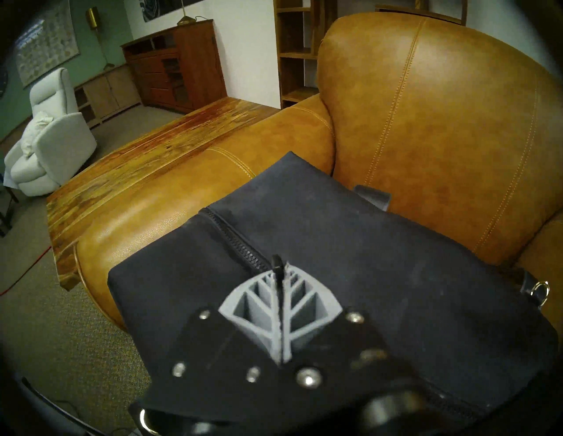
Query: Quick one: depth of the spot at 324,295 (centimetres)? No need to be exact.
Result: Depth: 9 centimetres.
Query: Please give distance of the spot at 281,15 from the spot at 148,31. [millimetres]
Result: Roughly 2627 millimetres in a straight line.
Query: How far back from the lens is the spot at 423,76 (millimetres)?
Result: Approximately 375 millimetres.
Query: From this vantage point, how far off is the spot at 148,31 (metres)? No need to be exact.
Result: Approximately 2.46 metres.
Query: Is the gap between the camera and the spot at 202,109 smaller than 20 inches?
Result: nope
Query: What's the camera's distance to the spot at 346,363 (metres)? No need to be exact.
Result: Around 0.05 metres.
